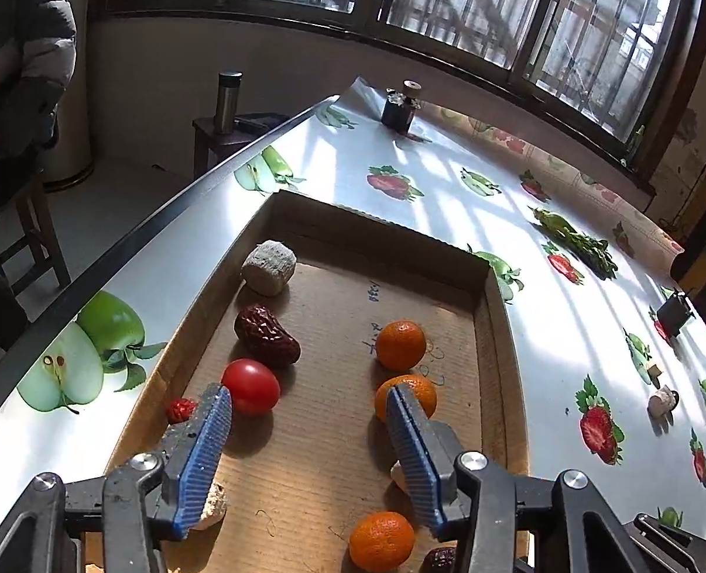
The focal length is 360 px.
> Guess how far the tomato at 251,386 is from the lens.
0.173 m
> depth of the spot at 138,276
0.204 m
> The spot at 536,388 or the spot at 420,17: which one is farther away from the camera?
the spot at 420,17
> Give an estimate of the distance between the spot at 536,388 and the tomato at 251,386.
0.231 m
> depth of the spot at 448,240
0.385 m
